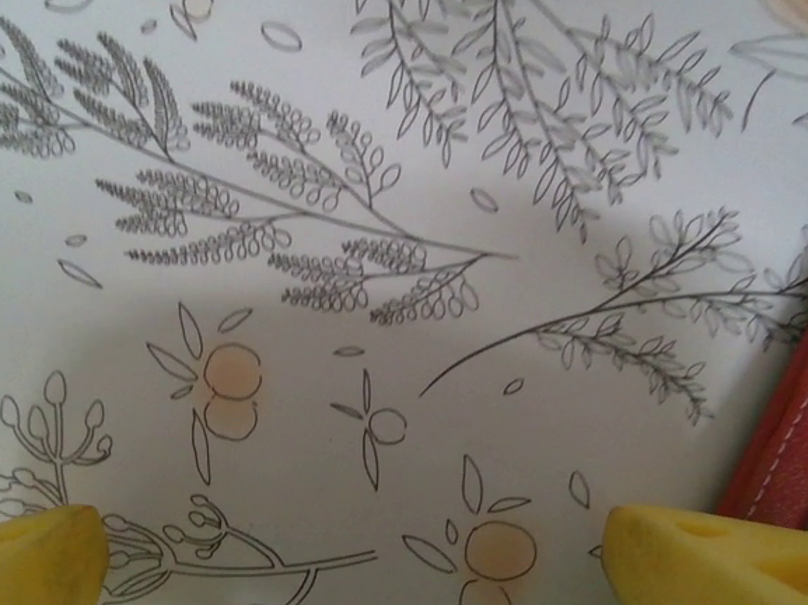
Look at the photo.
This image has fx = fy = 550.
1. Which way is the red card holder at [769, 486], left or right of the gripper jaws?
Right.
